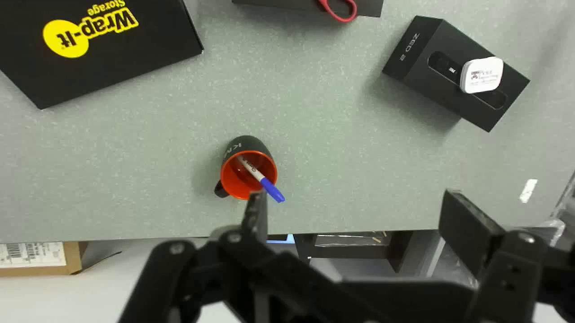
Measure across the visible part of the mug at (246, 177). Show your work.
Actual span ~ 10.4 cm
Opposite edges: (241, 199), (257, 138)
Apparent span = sqrt((257 - 241)**2 + (199 - 138)**2) = 63 px
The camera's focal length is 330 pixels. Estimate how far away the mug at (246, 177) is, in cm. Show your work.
Depth = focal length * actual span / apparent span = 330 * 10.4 / 63 = 54.5 cm
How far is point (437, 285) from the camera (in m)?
0.10
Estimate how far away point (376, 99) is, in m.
0.58
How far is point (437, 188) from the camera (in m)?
0.70
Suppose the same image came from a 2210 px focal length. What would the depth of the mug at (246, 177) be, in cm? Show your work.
Depth = focal length * actual span / apparent span = 2210 * 10.4 / 63 = 364.8 cm
